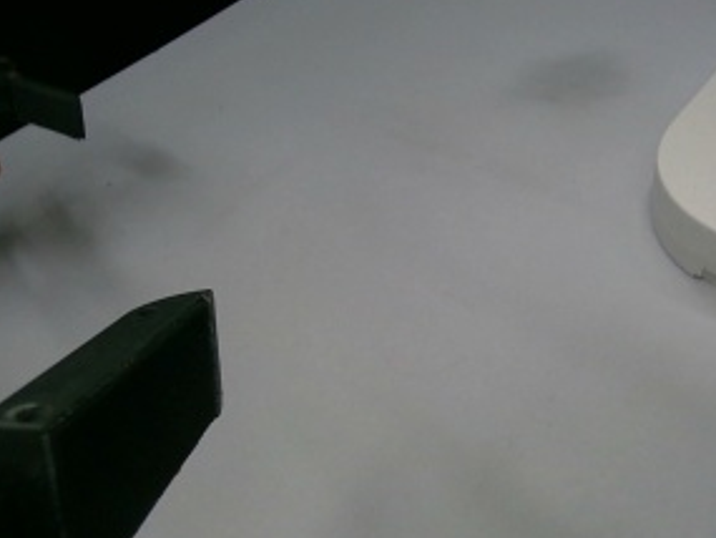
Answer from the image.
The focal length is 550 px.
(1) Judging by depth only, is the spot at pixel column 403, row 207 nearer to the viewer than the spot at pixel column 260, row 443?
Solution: Nope
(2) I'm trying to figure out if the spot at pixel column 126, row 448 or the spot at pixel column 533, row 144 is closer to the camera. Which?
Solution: spot at pixel column 126, row 448
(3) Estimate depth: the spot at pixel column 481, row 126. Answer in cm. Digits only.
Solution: 29.5
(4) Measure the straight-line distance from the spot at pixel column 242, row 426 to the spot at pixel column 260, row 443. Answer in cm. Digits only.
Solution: 1.3
